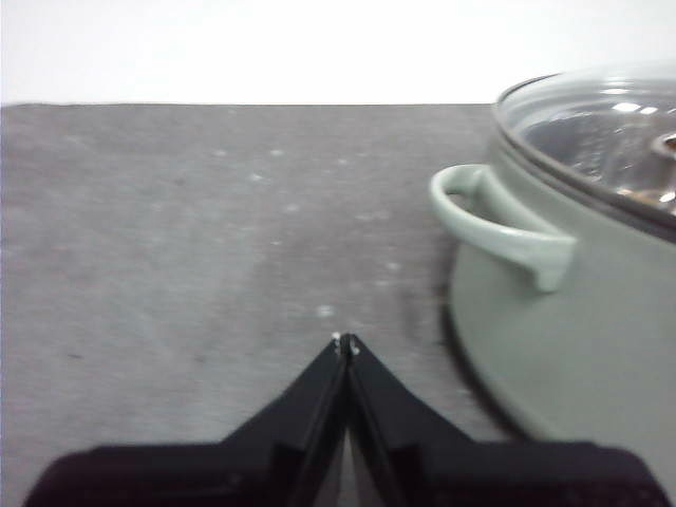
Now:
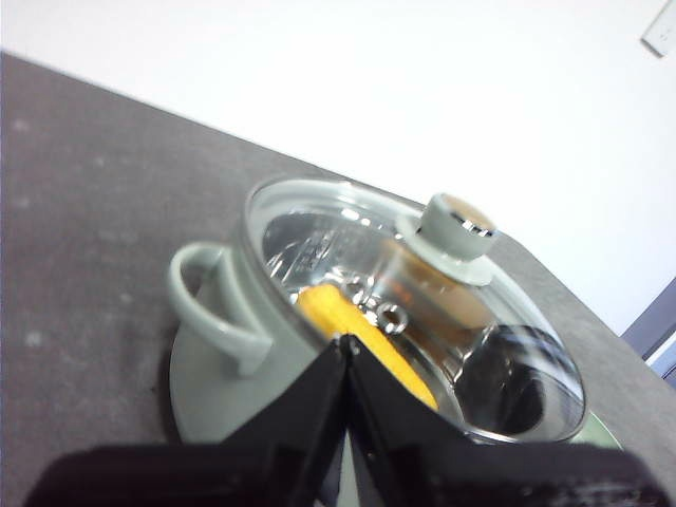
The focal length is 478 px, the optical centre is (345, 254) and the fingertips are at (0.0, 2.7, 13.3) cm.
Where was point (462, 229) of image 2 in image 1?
out of view
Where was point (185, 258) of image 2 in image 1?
[444, 178]
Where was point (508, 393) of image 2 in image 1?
out of view
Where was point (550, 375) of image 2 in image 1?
out of view
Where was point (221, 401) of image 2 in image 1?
[523, 328]
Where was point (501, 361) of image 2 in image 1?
out of view
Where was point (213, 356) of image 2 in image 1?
[502, 275]
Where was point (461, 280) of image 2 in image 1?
out of view
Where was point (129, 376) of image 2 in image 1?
[414, 333]
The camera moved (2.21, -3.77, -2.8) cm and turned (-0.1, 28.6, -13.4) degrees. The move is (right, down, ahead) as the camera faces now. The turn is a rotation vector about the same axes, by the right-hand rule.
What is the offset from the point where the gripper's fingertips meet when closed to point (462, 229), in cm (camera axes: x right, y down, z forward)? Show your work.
Same point in image 1: out of view, so can't triangulate
Depth by eye ≈ 27.2 cm
Right of the camera = (x - centre x) * depth / focal length = (462 - 345) * 27.2 / 478 = 6.7 cm
Down from the camera = (y - centre y) * depth / focal length = (229 - 254) * 27.2 / 478 = -1.4 cm
Offset = (right, down, depth) - fingertips = (6.7, -1.4, 27.2) - (0.0, 2.7, 13.3) = (6.7, -4.1, 13.9) cm
Between the fingers? no
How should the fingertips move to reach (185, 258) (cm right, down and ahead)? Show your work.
Same point in image 1: (444, 178)
Lens distortion: small
With the camera's turn undone = (444, 178) rotated by (0.1, -28.6, 13.4) degrees = (218, 173)
Shift in y = 173 - 258 = -85 px
Pixels from centre = 173 - 254 = -81 px
Depth = (focal length * move down - pixels from centre * move ahead) / shift = (478 * (-3.77) - (-81) * (-2.8)) / (-85) = (-1802.06 - 226.8) / (-85) = -2028.86 / (-85) = 23.9 cm
Right of the camera = (x - centre x) * depth / focal length = (185 - 345) * 23.9 / 478 = -8.0 cm
Down from the camera = (y - centre y) * depth / focal length = (258 - 254) * 23.9 / 478 = 0.2 cm
Offset = (right, down, depth) - fingertips = (-8.0, 0.2, 23.9) - (0.0, 2.7, 13.3) = (-8.0, -2.5, 10.6) cm
Between the fingers? no
